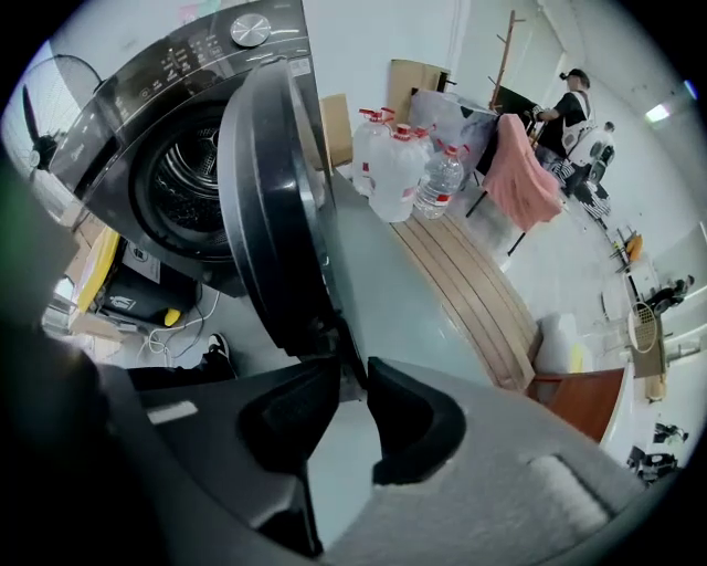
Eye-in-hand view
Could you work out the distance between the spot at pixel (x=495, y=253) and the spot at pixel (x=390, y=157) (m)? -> The direct distance between the spot at pixel (x=495, y=253) and the spot at pixel (x=390, y=157) works out to 1.145 meters.
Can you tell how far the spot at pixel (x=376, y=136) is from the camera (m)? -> The spot at pixel (x=376, y=136) has a depth from the camera of 0.650 meters.
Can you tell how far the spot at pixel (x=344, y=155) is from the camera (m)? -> The spot at pixel (x=344, y=155) lies at roughly 1.063 meters from the camera.
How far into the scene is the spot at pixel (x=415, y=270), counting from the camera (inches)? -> The distance between the lens and the spot at pixel (x=415, y=270) is 29.4 inches.
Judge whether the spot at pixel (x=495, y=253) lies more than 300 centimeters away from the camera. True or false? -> False
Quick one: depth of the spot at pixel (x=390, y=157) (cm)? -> From where the picture was taken, the spot at pixel (x=390, y=157) is about 63.9 centimeters away.
